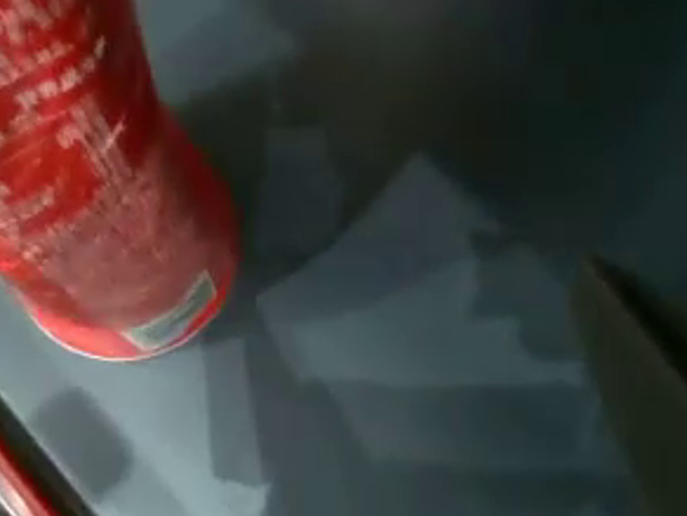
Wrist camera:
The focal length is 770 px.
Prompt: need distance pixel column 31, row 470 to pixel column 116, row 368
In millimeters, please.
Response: 38

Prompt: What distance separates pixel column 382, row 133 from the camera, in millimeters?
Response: 239

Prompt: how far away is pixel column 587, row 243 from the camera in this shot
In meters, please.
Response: 0.229

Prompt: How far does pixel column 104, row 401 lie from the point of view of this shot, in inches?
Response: 8.5

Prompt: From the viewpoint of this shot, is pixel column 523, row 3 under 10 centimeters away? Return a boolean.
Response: False

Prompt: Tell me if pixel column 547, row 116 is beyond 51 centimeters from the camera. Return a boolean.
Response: False

